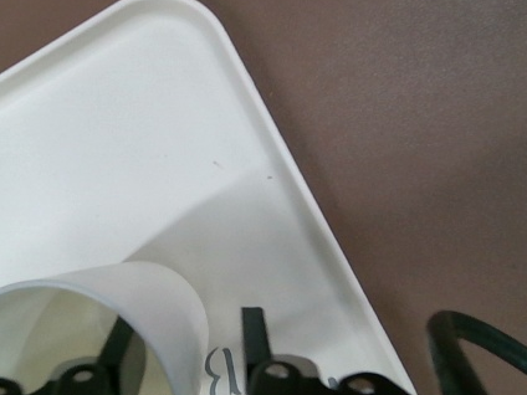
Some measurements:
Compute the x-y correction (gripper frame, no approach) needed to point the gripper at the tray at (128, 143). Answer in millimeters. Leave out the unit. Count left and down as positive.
+29, -60
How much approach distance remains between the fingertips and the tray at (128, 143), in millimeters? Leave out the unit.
55
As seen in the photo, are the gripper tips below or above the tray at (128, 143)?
below
